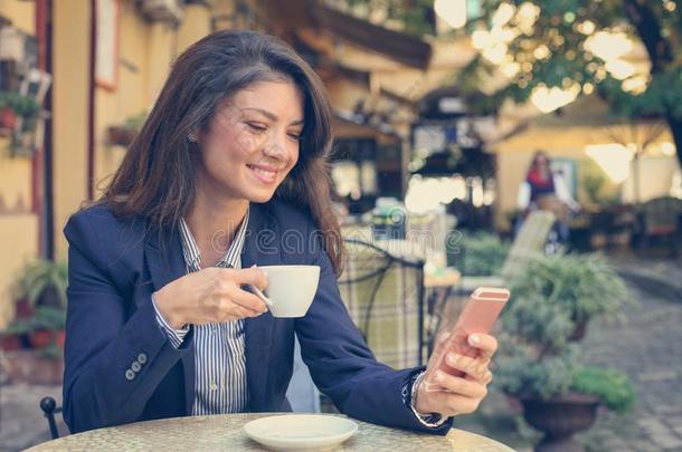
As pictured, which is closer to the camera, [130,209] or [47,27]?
[130,209]

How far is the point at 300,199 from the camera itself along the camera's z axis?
2.44 metres

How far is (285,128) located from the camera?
2.15 meters

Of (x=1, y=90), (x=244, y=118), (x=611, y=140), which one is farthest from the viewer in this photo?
(x=611, y=140)

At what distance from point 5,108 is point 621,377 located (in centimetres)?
405

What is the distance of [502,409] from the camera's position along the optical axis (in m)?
5.88

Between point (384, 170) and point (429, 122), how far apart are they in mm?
1501

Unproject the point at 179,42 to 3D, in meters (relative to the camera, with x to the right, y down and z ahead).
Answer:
(-1.79, -2.03, 10.32)

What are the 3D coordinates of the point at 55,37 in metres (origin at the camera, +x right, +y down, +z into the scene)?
(-2.27, -1.50, 7.41)

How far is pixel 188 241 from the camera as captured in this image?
2.23 m

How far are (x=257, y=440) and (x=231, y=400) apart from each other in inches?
21.1

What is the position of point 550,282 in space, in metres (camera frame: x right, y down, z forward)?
(1.34, 0.36, 5.96)

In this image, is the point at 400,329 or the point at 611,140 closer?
the point at 400,329

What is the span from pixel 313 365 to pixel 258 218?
41cm

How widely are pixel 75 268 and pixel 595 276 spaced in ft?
14.5

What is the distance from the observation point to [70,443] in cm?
171

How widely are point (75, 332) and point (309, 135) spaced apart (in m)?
0.75

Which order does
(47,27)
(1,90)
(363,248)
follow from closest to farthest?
(363,248), (1,90), (47,27)

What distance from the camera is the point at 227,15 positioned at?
11.4 metres

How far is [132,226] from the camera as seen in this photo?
216 centimetres

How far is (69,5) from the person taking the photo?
748 centimetres

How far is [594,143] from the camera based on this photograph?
1684cm

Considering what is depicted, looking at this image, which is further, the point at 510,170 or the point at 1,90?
the point at 510,170
